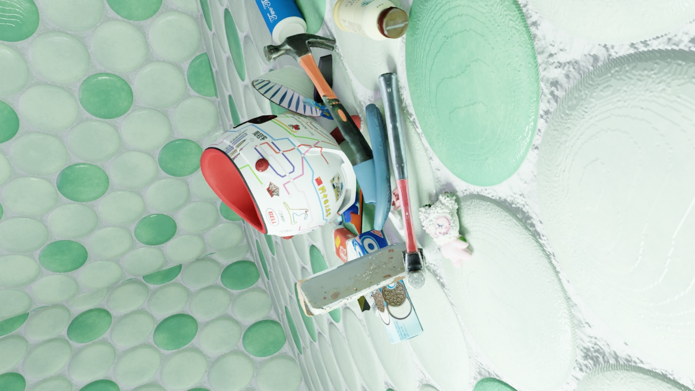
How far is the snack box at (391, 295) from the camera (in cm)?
100.2
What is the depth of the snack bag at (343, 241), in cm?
121.7
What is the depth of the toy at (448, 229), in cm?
72.7
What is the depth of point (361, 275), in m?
0.837
